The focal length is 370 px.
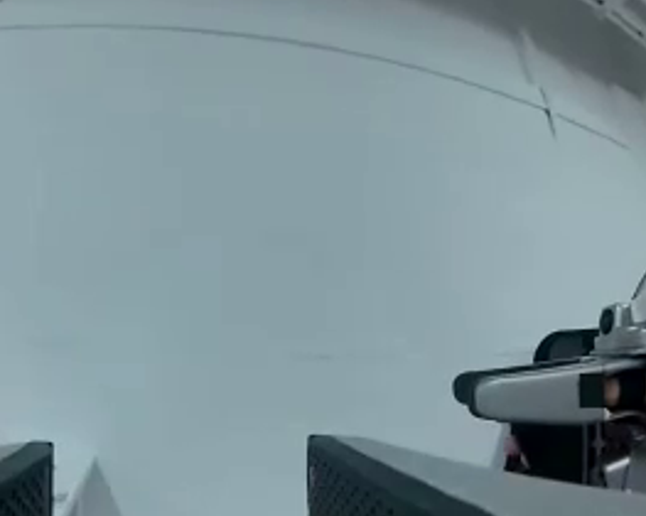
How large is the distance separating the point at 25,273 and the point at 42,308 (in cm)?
11.6

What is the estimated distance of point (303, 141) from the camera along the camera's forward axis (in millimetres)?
1228

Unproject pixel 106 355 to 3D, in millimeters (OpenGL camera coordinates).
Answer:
(-570, -275, -871)

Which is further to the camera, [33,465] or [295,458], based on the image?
[295,458]

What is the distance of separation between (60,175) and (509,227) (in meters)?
1.647

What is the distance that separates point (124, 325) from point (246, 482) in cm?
58.3

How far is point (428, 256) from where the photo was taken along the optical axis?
134.0 cm

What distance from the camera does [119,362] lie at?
2.893 feet

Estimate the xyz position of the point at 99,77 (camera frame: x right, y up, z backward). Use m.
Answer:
(-0.696, 0.615, -0.990)

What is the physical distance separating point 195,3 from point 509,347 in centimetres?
175.7

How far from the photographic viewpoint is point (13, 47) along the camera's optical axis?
2.881 feet

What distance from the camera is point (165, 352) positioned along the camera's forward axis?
3.083 feet

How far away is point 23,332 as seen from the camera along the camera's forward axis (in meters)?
0.781

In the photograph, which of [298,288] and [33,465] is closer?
[33,465]

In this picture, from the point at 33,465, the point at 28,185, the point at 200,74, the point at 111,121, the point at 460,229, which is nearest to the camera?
the point at 33,465

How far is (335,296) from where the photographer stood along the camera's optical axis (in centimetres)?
117.4

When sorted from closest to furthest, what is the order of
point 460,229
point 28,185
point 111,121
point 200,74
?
point 28,185
point 111,121
point 200,74
point 460,229

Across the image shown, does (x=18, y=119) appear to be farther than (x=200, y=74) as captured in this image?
No

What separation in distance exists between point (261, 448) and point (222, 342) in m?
0.333

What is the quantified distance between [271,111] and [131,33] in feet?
1.913

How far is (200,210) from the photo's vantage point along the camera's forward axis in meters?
1.048

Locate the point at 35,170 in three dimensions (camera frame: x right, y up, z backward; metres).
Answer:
(-0.835, 0.272, -0.862)

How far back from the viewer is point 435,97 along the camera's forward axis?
1.513 meters
